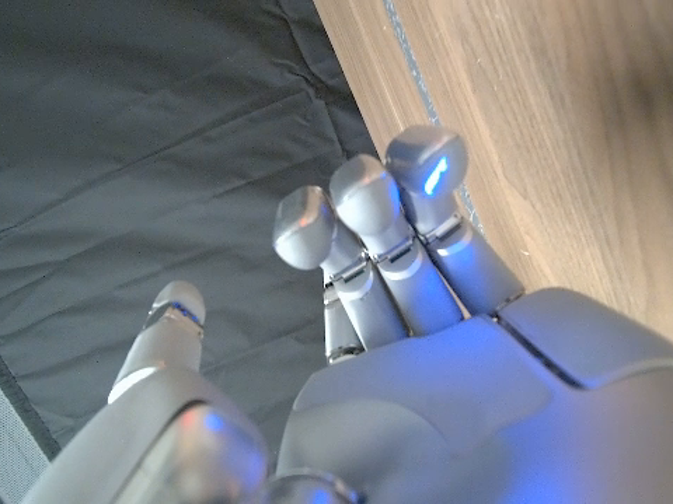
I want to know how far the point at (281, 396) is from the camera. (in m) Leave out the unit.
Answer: 0.614
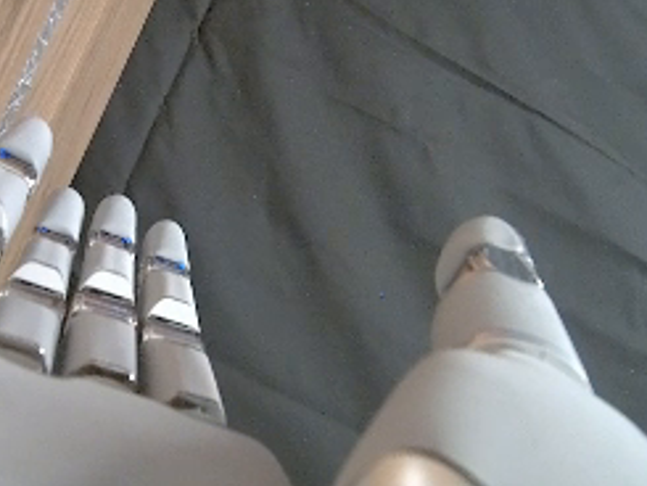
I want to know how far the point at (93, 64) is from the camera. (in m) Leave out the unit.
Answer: 0.442
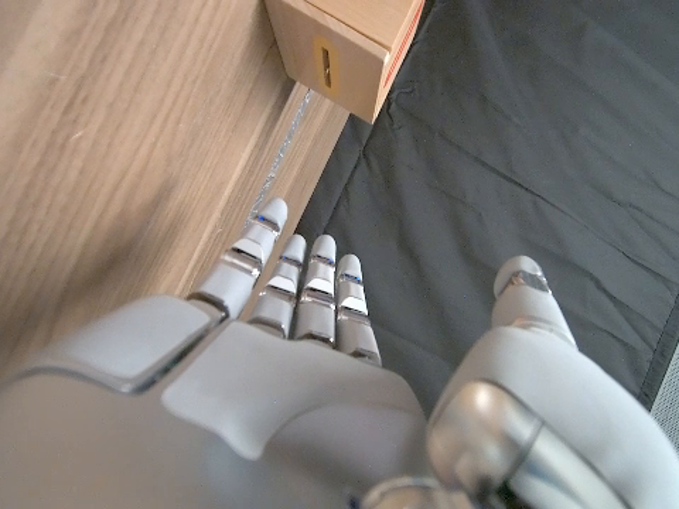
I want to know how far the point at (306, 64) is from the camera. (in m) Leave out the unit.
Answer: 0.250
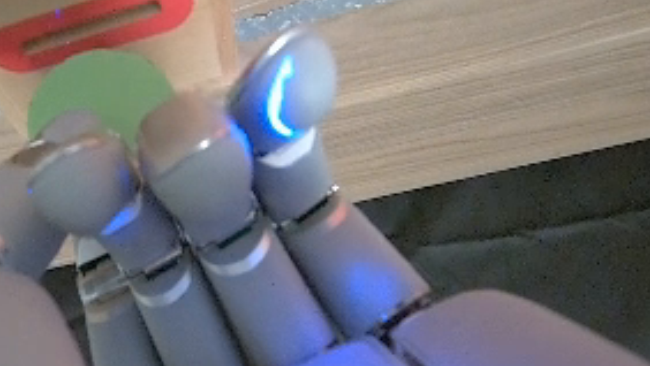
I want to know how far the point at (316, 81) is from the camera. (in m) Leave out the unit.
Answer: 0.087
